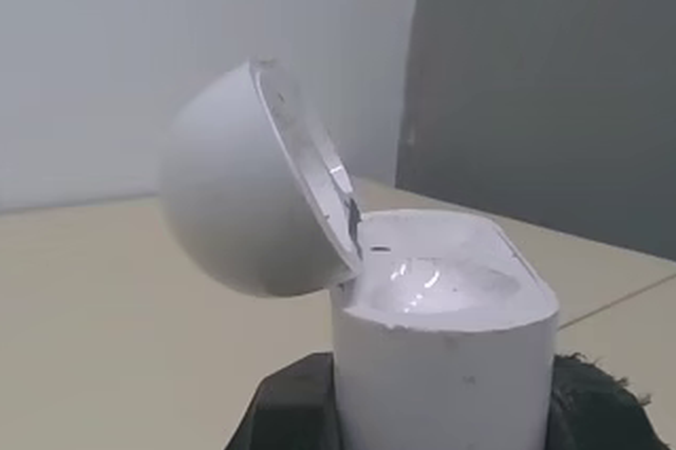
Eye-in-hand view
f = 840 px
To get to the lid, what vertical direction in the photo does the open-lidded white plastic earbud case seen at x=467, y=402 need to move in?
Answer: up
Given that the open-lidded white plastic earbud case seen at x=467, y=402 won't move, must the lid go left or right to reach it?
Answer: right
